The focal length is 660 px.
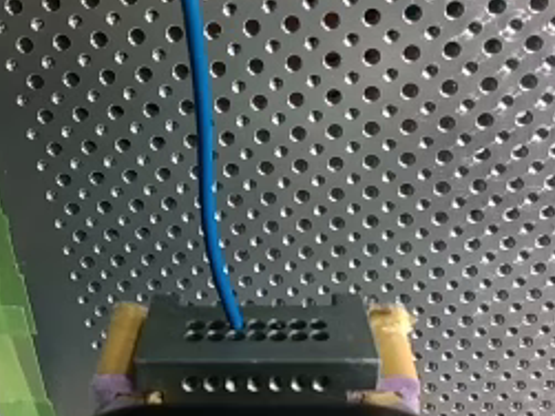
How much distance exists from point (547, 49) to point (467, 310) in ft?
0.560

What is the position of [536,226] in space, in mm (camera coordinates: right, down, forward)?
(152, 11, 400)

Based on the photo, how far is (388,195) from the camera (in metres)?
0.391

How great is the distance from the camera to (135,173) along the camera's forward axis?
0.391m

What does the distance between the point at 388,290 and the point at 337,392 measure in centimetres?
32.4

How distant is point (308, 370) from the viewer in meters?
0.108

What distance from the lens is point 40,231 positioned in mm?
409

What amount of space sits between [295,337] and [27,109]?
30.0cm

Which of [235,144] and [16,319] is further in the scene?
[16,319]

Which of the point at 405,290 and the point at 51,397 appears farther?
the point at 51,397

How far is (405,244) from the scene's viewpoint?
0.413 metres

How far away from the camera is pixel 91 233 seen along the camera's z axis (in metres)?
0.409

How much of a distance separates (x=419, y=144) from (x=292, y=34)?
9.4cm

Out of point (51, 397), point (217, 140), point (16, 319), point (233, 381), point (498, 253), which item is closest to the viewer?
point (233, 381)

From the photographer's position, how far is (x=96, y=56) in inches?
13.84

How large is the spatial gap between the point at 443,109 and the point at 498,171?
5.2 centimetres

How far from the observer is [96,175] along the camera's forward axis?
1.287 ft

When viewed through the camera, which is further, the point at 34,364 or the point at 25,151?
the point at 34,364

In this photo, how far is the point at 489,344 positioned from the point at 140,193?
251 mm

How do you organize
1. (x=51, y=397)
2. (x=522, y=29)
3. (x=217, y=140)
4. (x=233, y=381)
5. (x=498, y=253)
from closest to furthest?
(x=233, y=381)
(x=522, y=29)
(x=217, y=140)
(x=498, y=253)
(x=51, y=397)

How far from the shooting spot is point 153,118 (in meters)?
0.369

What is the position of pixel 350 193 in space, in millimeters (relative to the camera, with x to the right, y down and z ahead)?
(43, -8, 391)

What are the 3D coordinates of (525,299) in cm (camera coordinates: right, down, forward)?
(15.6, 5.8, 42.7)
